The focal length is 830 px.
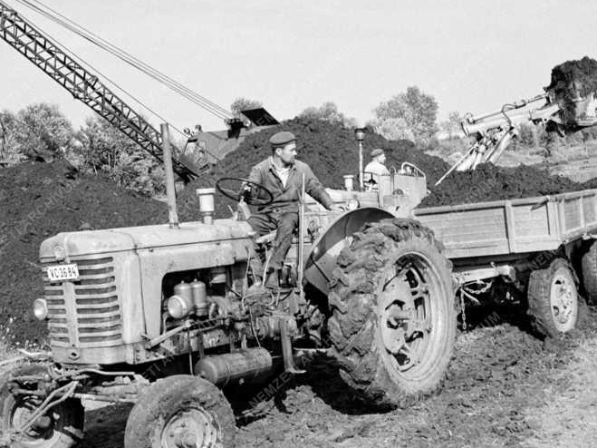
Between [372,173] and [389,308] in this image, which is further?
[372,173]

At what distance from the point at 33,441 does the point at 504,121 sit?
821 cm

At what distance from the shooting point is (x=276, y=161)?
242 inches

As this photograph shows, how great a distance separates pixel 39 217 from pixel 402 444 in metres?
10.7

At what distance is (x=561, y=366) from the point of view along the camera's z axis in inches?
263

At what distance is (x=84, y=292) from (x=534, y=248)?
4.04 meters

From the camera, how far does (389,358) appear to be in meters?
5.84

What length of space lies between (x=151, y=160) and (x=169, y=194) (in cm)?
1933

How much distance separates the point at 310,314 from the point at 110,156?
769 inches

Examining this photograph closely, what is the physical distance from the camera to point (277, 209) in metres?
6.00

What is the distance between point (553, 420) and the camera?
17.7ft

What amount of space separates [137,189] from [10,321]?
41.8 feet

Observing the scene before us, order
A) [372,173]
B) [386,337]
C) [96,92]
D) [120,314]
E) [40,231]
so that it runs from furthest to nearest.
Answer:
[96,92]
[40,231]
[372,173]
[386,337]
[120,314]

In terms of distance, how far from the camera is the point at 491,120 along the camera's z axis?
11.6 m

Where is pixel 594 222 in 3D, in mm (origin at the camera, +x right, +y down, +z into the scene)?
(2929, -14, 8237)

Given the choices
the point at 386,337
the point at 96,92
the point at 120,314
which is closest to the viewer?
the point at 120,314

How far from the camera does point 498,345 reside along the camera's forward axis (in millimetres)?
7496

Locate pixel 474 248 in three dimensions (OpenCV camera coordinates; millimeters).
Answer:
(1549, 212, 7325)

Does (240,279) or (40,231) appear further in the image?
(40,231)

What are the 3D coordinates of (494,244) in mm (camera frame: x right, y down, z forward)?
(1701, 177, 7226)

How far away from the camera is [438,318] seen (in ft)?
20.9

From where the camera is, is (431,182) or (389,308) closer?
(389,308)

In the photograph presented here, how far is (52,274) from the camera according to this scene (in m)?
4.97
